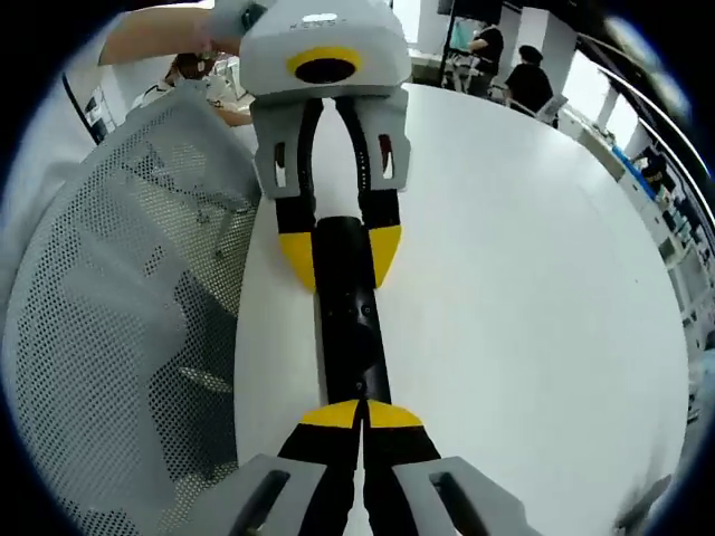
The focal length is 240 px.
Locate a remote control and estimate the distance from the camera (m).
Answer:
350,329, 0.144 metres
What is the Euclidean distance between point 497,300 and point 225,189, in m? Digits only.
Answer:
0.280
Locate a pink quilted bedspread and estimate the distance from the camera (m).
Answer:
Pink quilted bedspread not found
